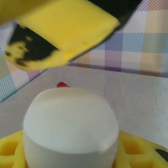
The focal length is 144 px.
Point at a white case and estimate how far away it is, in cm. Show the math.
Location: (71, 124)
Edge pixels: (23, 127), (118, 127)
Apparent size = 118 - 23 = 95 px
Physical size: about 4.3 cm
Depth = focal length * physical size / apparent size = 144 * 4.3 / 95 = 6.5 cm
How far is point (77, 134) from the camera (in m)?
0.059
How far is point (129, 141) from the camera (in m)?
0.070
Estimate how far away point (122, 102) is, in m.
0.492
